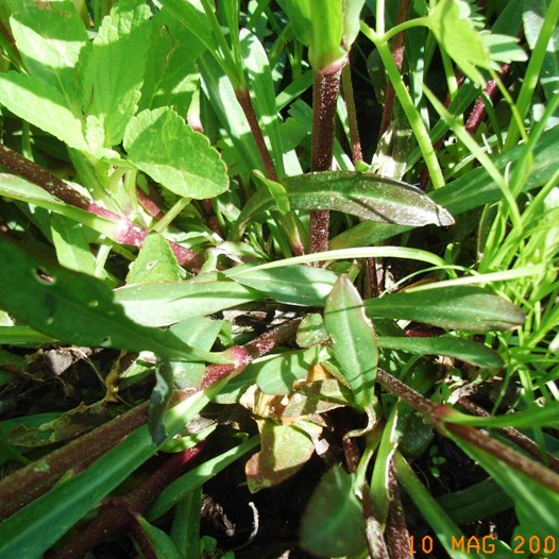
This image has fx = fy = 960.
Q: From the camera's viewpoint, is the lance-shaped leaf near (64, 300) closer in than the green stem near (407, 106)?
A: Yes.
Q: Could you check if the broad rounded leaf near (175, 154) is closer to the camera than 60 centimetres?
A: Yes.
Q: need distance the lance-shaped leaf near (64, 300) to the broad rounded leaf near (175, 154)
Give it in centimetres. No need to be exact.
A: Around 5 centimetres, point to point.
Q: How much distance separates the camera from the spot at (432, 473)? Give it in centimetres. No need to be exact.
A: About 27 centimetres from the camera.
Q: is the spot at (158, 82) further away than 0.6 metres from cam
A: No.
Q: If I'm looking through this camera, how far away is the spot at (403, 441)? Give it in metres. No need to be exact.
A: Maybe 0.26 metres.
